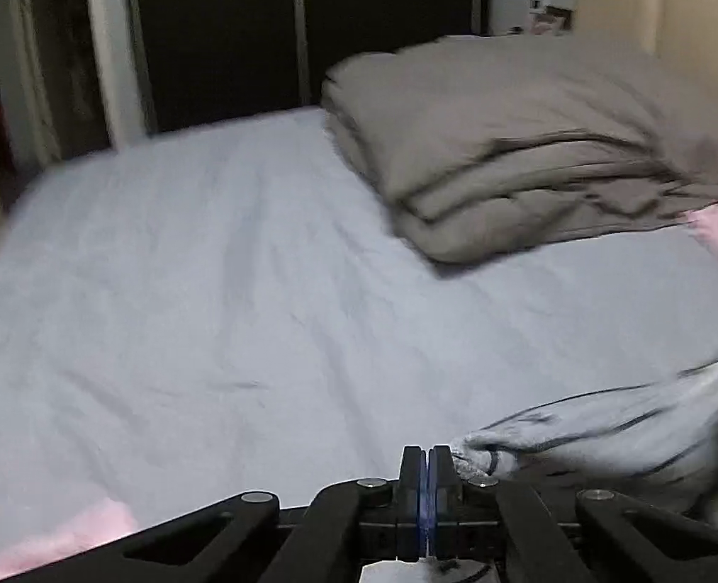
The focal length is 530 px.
At which pixel can you see a bed, and how far away, in m? If it isn't there, say missing.
(215,285), 0.789 meters
